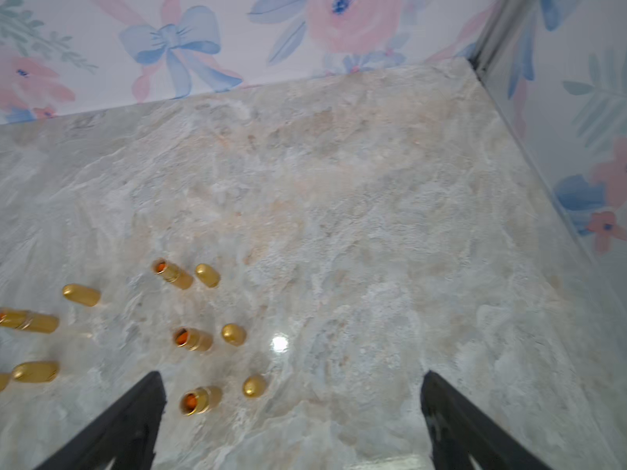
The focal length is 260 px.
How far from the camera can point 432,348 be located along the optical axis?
0.284 metres

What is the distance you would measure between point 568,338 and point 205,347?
1.236 feet

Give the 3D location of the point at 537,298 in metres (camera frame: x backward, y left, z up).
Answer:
(-0.306, -0.245, -0.065)

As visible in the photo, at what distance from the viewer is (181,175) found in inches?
14.81

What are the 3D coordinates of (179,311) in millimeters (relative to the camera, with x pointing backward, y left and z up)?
(-297, 157, -83)

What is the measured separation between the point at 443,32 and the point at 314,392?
0.525m

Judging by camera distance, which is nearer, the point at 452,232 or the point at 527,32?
the point at 452,232

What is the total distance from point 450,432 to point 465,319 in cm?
25.2

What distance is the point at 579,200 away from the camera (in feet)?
1.210

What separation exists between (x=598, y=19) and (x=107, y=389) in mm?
670

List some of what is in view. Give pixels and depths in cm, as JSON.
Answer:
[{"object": "R-cluster tubes", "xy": [193, 339], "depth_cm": 24.0}]

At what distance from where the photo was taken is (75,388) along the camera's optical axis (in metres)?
0.263

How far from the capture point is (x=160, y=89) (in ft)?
1.443

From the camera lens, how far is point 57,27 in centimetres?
34.6

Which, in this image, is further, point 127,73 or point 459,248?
point 127,73

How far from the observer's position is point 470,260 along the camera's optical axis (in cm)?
32.4

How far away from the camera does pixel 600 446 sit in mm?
252

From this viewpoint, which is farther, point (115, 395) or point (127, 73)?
point (127, 73)
